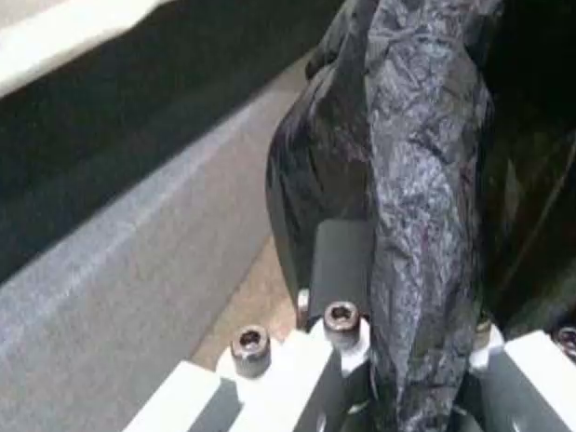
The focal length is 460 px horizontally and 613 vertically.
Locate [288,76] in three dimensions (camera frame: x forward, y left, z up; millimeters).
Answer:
(564, -1, 129)

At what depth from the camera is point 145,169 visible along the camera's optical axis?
0.423 metres

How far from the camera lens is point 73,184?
0.370 m

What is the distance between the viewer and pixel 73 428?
0.410m

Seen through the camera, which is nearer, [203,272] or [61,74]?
[61,74]

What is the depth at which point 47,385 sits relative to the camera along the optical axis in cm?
37.8

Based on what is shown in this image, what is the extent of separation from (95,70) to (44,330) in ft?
0.494

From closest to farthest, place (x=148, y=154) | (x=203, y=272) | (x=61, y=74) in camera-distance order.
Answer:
(x=61, y=74), (x=148, y=154), (x=203, y=272)

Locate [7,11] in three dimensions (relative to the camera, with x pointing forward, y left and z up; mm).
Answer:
(257, 147, 81)

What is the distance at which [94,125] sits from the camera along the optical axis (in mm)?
363

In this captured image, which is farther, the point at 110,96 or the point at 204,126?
the point at 204,126

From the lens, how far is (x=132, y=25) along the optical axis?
32.6cm

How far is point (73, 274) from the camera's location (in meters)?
0.377

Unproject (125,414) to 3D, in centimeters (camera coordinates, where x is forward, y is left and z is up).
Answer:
(45.8, 15.4, -14.2)

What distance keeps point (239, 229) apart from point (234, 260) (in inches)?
1.13

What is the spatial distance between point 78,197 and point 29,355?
0.306 ft

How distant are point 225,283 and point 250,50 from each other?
0.207m

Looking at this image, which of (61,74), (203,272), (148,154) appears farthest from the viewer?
(203,272)

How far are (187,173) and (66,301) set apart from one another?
0.450ft

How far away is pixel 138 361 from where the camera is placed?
0.457 metres

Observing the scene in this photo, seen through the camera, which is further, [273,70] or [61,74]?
[273,70]

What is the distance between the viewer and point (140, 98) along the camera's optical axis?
388 mm

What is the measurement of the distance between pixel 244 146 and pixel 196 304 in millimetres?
142
